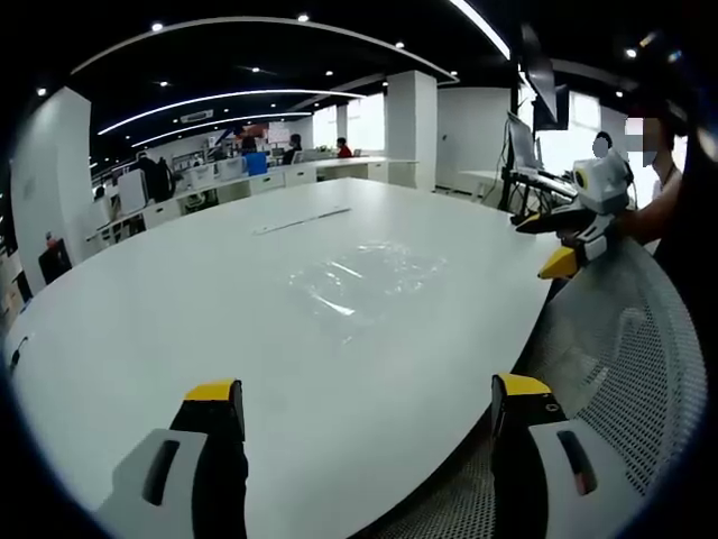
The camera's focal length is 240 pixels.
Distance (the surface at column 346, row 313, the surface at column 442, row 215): 52 cm
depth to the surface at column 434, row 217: 65 cm
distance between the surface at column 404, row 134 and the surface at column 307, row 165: 229 cm
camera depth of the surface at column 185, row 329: 24 cm
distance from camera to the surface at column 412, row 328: 26 cm
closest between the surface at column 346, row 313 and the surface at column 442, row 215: The surface at column 346, row 313
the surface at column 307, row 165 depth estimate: 272 cm
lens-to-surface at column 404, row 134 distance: 395 cm
